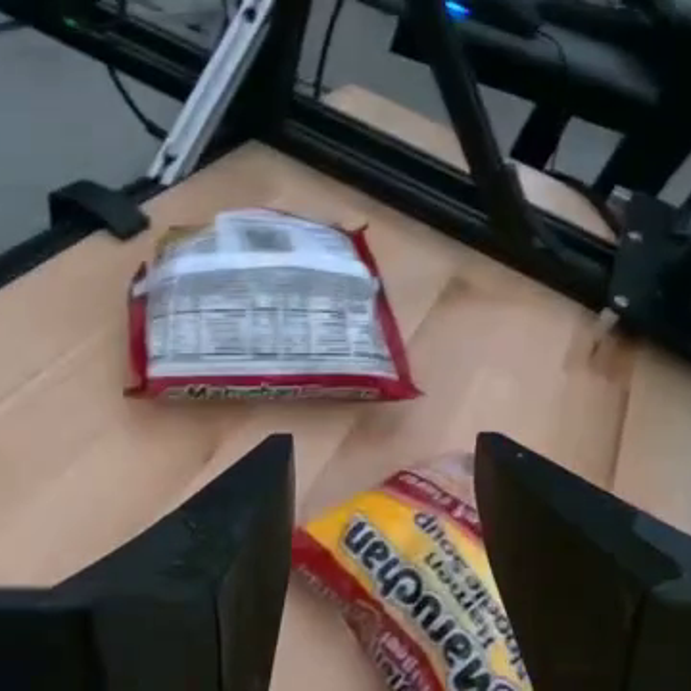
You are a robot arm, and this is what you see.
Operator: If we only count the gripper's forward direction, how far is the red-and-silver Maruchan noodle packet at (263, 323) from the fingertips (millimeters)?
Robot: 190 mm
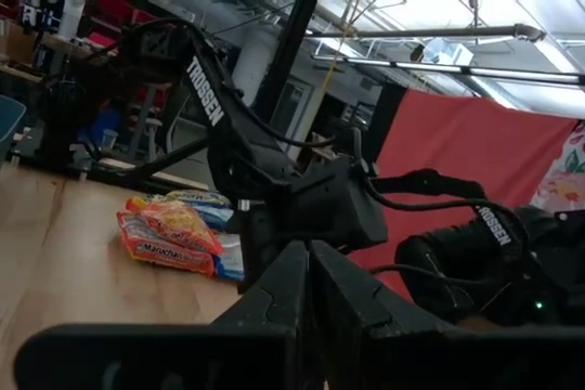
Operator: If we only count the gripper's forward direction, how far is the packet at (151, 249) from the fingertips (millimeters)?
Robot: 315 mm
